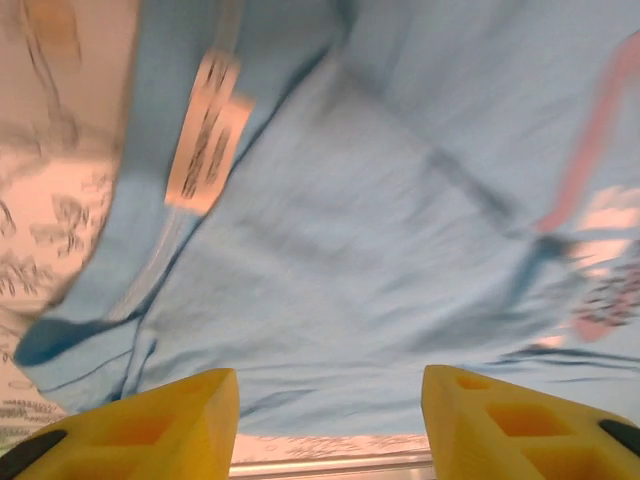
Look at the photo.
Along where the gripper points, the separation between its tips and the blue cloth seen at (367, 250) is 2.9 in.
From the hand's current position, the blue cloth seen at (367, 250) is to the right.
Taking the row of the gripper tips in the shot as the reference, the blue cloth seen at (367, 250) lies above it.
